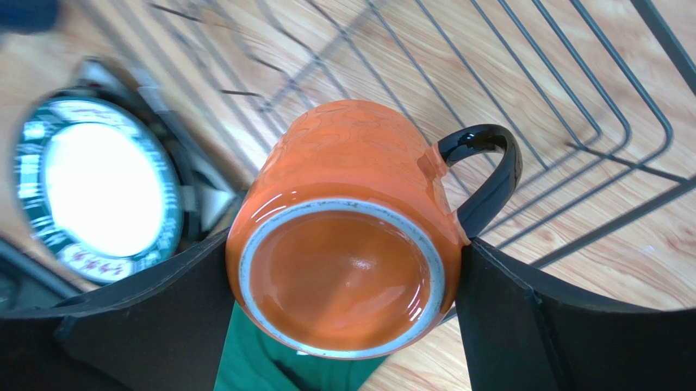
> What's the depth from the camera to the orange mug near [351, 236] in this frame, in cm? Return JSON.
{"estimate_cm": 11}
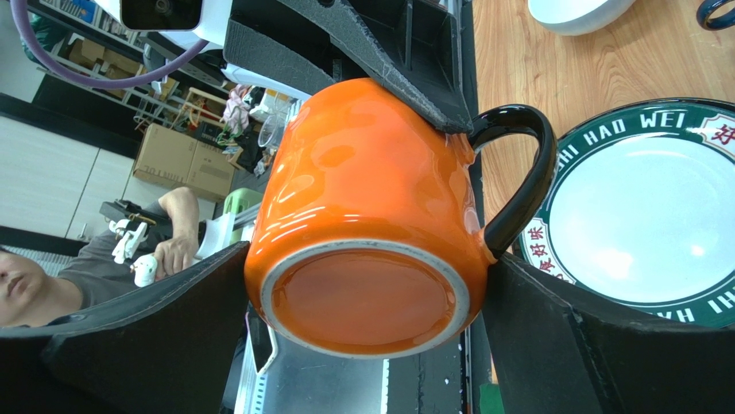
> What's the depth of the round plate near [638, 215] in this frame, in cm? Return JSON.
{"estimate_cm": 32}
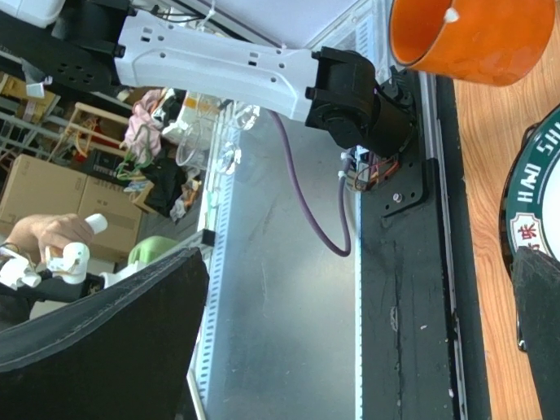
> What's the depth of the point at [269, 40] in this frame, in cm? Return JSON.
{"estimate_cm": 96}
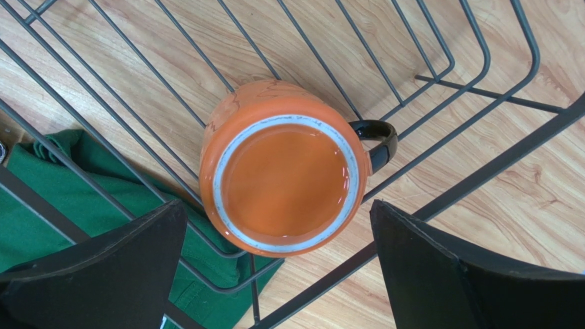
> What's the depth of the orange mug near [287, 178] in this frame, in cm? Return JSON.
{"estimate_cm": 15}
